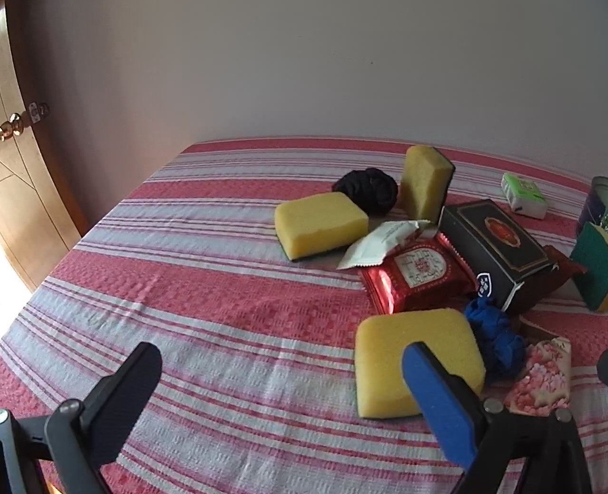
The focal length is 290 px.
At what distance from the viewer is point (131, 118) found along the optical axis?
534 millimetres

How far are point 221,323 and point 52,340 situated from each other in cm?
17.0

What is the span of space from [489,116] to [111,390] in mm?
574

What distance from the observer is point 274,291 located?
21.6 cm

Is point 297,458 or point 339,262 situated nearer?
point 297,458

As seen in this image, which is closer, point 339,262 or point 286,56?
point 339,262

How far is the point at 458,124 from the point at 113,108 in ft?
2.35

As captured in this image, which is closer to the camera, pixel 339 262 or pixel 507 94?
pixel 339 262

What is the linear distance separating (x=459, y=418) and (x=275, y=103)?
52.4 cm

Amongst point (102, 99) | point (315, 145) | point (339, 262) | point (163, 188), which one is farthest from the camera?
point (102, 99)

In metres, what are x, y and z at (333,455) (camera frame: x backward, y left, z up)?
(-0.121, -0.017, -0.105)

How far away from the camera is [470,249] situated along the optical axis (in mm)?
183

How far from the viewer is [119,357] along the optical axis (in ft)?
0.56

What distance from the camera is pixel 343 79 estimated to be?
0.43 metres

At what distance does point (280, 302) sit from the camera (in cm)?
20.4

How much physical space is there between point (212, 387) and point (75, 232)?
2.431 ft

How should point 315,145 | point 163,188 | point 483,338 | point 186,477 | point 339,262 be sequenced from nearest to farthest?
point 186,477 < point 483,338 < point 339,262 < point 163,188 < point 315,145

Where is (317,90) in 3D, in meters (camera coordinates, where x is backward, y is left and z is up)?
(-0.450, -0.027, 0.267)

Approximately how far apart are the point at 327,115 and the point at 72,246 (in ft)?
2.48

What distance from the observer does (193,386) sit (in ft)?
0.51

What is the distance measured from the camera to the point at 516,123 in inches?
15.27

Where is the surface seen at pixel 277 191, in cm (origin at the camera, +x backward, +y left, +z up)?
(-33.9, 3.1, 6.5)

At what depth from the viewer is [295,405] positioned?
14.5cm
